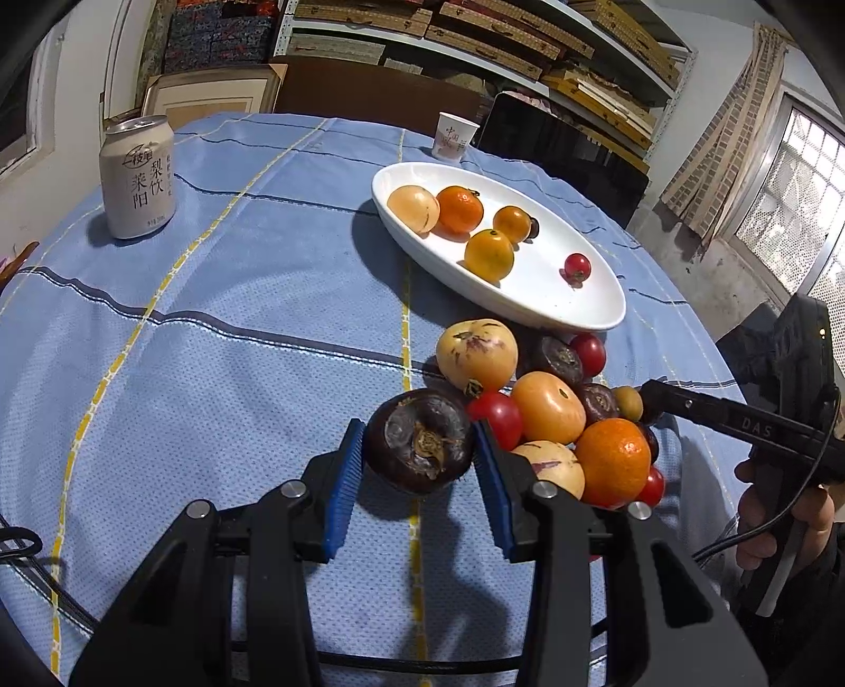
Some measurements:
Judging by the image, how wide do you think the wrinkled dark-purple round fruit at (x=418, y=437) is (centimetres)?
Answer:
approx. 4.1 cm
Can you tell me which is farther away, the white plate at (x=526, y=287) or the dark purple fruit at (x=555, y=359)?
Answer:
the white plate
From this vantage point, how far off is the red tomato at (x=494, y=406) (centimetres)?
Answer:
approx. 14.1 cm
